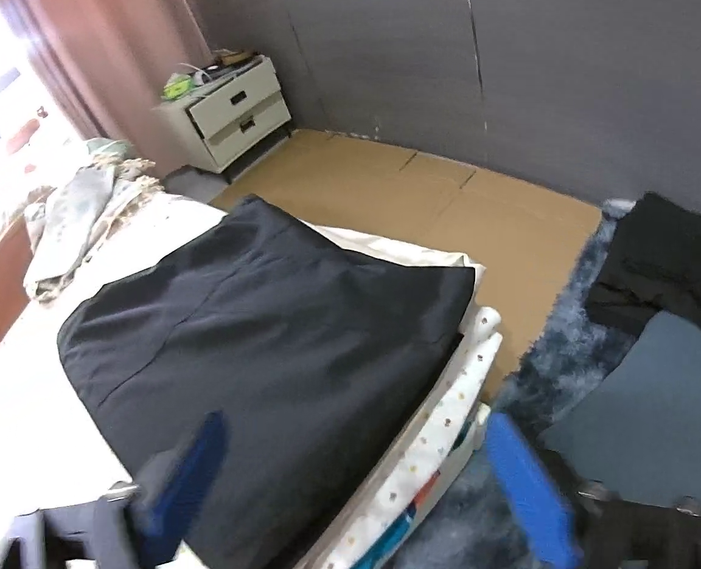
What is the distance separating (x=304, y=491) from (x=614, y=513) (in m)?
0.185

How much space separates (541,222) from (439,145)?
452 mm

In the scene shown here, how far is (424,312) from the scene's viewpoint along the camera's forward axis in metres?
0.272

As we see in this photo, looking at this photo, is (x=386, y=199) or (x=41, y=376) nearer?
(x=41, y=376)

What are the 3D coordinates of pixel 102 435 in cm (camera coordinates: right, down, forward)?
(-22.3, 13.0, 26.0)

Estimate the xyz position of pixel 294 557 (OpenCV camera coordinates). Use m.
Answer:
(-0.037, 0.177, 0.194)

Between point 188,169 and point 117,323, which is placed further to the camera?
point 188,169

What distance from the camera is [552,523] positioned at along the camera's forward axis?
0.208 feet

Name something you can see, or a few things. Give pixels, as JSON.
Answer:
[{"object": "blue-grey flat board", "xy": [680, 424]}]

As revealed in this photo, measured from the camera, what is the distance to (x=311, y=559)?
243 millimetres

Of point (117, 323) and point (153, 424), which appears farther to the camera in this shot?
point (117, 323)

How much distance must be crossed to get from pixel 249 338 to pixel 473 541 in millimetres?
528

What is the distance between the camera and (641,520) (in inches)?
2.08

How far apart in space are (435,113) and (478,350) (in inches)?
37.75

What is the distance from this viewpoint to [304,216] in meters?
1.220

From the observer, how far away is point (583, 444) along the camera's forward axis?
1.535ft

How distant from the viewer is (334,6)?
3.124 ft

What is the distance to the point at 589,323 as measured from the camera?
686mm
